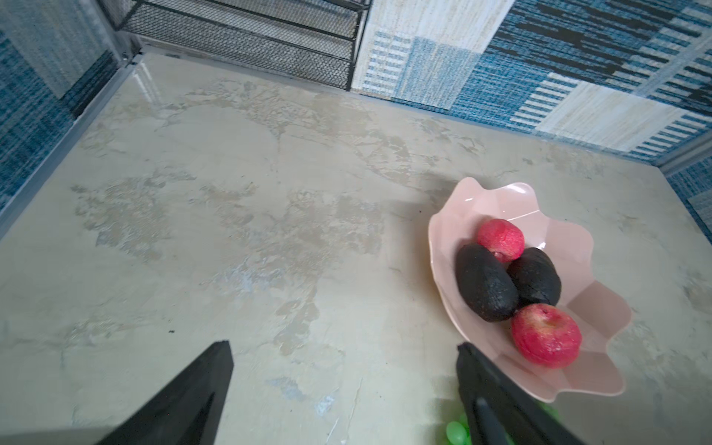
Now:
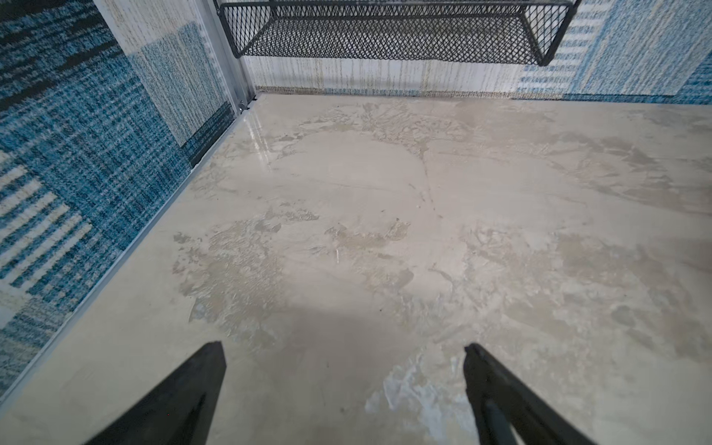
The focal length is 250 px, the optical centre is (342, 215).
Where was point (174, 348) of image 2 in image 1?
[87, 261]
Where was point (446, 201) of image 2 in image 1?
[285, 172]
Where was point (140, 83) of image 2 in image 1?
[6, 38]
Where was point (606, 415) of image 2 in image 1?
[325, 276]
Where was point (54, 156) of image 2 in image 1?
out of view
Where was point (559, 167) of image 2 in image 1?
[360, 154]
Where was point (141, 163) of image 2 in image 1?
[19, 116]
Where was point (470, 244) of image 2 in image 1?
[291, 200]
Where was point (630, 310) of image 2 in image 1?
[355, 234]
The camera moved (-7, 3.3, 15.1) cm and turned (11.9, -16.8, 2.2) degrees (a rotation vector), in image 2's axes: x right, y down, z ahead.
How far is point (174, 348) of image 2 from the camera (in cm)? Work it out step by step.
Same point in image 1: (87, 261)
Lens distortion: small, but non-square pixels can throw off triangulation
Depth ~ 17.1 cm
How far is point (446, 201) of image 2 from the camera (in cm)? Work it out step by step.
Same point in image 1: (285, 172)
Lens distortion: small
Without the rotation = (285, 172) rotated by (-11.9, 16.8, -2.2) degrees = (359, 226)
Disparity in x = 359 - 446 = -87 px
Pixels from centre = 359 - 342 = 17 px
Depth = (focal length * move right - pixels from centre * move ahead) / disparity = (250 * (-7) - 17 * 15.1) / (-87) = (-1750 - 256.7) / (-87) = -2006.7 / (-87) = 23.1 cm
